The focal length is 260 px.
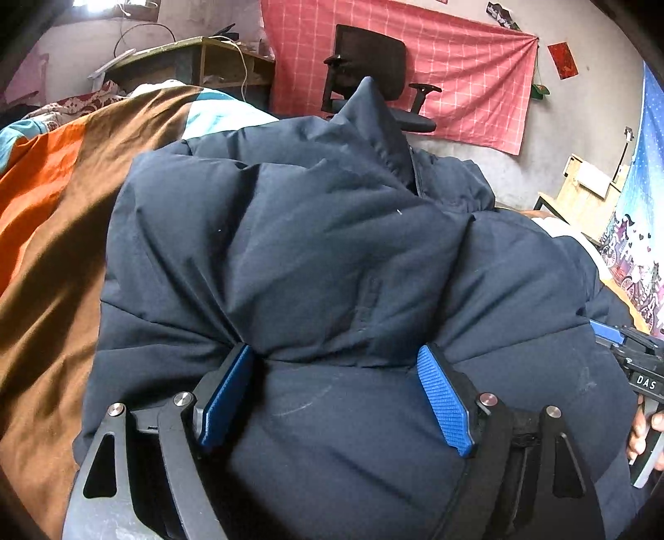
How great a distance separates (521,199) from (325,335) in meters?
2.430

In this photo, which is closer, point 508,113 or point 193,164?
point 193,164

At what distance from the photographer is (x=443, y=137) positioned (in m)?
1.432

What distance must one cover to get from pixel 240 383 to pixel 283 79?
1618 mm

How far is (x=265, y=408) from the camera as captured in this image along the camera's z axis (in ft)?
0.289

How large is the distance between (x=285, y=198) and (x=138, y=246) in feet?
0.265

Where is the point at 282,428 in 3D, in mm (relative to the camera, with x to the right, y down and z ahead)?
(-18, 54, 80)

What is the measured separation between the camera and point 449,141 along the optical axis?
1473mm

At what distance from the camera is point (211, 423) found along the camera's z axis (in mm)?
62

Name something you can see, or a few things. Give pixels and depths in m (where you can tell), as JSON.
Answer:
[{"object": "dark navy puffer jacket", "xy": [299, 233], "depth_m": 0.107}, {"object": "wooden stand", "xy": [585, 191]}, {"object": "red checked wall cloth", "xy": [448, 71]}]

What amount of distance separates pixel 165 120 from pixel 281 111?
4.526 ft

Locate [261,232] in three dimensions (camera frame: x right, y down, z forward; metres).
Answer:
(-0.031, -0.020, 0.108)

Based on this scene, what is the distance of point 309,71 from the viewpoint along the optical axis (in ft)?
3.666

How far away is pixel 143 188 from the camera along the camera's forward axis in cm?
10.6

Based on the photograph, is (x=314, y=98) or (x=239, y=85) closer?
(x=239, y=85)

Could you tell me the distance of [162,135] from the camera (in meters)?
0.183

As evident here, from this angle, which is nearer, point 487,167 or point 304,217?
point 304,217

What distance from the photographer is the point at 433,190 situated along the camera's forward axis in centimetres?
22.3
